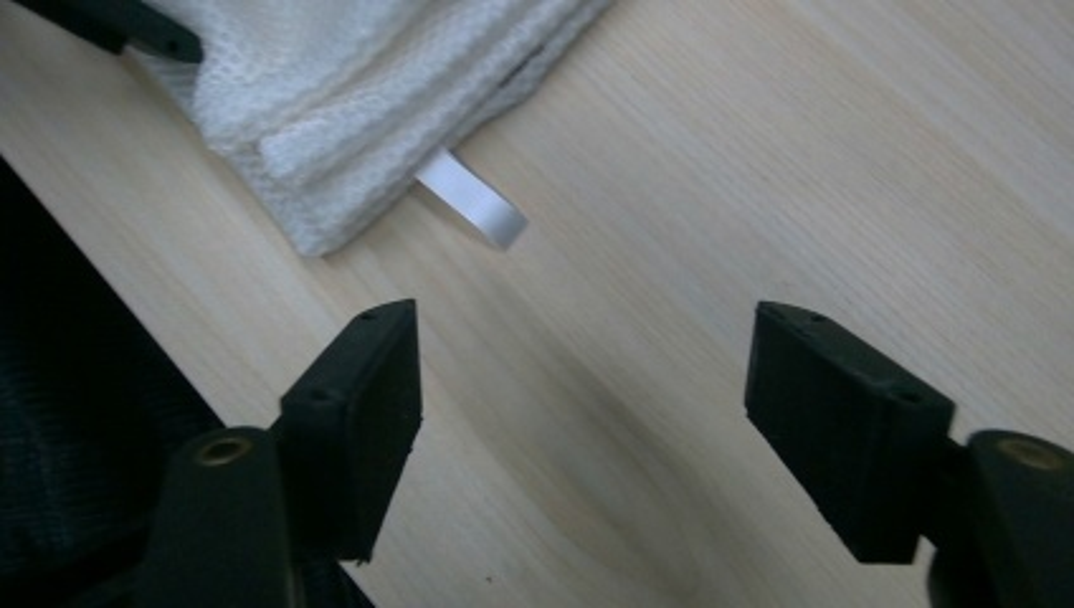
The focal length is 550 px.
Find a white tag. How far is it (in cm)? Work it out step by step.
Location: (474, 209)
Edge pixels: (426, 160), (515, 236)
Span in the image = √((515 - 426)² + (236 - 160)²) = 117 px
True span ≈ 3.1 cm
Depth = focal length × true span / span in the image = 550 × 3.1 / 117 = 14.6 cm
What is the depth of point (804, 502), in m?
0.133
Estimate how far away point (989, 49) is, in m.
0.144
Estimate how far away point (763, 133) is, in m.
0.145
